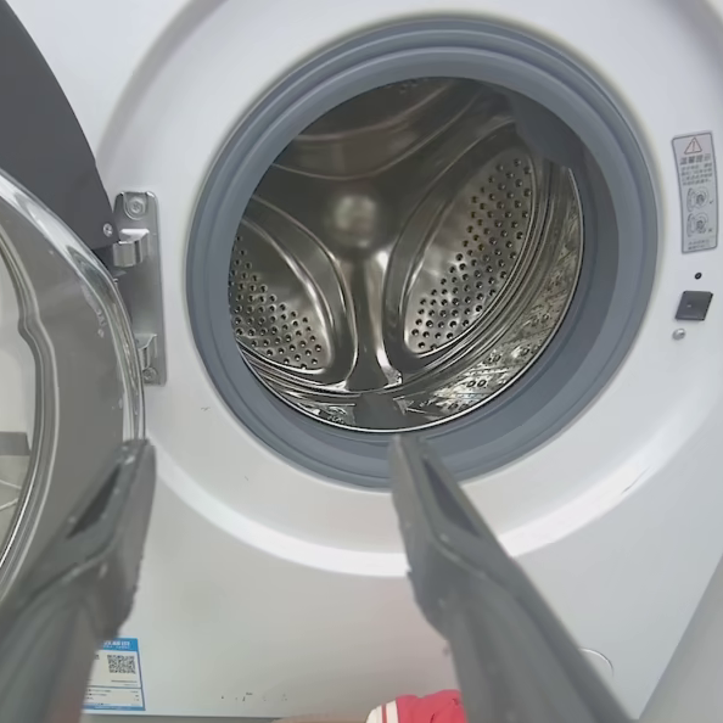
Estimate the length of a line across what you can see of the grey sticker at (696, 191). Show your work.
Real size: about 8.1 cm
Endpoints: (692, 134), (702, 250)
Apparent size = sqrt((702 - 692)^2 + (250 - 134)^2) = 116 px
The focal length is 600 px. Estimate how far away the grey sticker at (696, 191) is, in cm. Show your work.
Distance = focal length * real size / apparent size = 600 * 8.1 / 116 = 41.9 cm
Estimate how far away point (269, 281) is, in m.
0.802
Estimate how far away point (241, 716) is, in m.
0.620
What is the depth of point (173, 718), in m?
0.652
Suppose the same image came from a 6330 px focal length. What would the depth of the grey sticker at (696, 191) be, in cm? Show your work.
Distance = focal length * real size / apparent size = 6330 * 8.1 / 116 = 442.0 cm
